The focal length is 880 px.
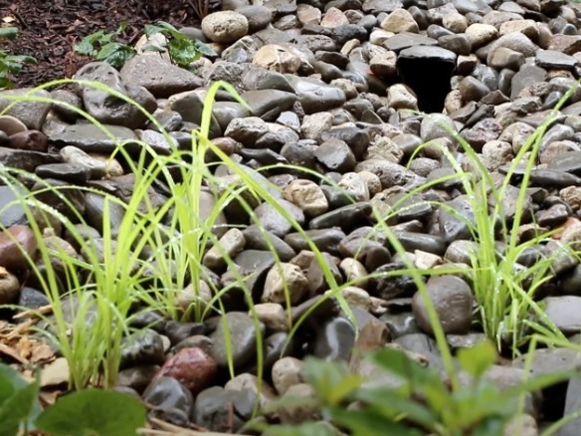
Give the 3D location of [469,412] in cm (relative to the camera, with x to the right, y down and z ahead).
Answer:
(18, 20, 89)

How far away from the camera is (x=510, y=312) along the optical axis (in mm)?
2029

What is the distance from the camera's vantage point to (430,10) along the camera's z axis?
14.7 ft

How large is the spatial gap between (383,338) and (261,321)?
0.31 meters

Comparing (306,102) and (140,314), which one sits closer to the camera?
(140,314)

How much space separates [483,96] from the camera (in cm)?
382

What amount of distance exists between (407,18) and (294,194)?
193cm

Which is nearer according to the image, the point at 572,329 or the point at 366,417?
the point at 366,417

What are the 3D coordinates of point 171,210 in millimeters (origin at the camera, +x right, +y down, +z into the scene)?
(-350, -22, 2568)

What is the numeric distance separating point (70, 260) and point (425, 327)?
32.7 inches

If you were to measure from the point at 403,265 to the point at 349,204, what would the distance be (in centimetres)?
46

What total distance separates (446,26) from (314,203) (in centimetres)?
203

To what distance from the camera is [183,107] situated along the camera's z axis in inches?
123

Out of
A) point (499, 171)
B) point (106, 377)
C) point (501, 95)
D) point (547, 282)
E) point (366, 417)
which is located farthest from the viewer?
point (501, 95)

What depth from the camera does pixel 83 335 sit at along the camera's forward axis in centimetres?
173

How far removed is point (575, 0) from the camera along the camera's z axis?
510 cm

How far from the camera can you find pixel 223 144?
113 inches

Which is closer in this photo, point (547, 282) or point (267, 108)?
point (547, 282)

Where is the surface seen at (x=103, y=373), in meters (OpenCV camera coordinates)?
(-0.39, 0.33, 1.82)

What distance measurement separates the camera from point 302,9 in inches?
172

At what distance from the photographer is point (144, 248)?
2.38 m

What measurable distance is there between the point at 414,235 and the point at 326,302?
57 centimetres

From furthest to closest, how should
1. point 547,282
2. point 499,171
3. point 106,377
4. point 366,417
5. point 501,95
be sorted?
1. point 501,95
2. point 499,171
3. point 547,282
4. point 106,377
5. point 366,417
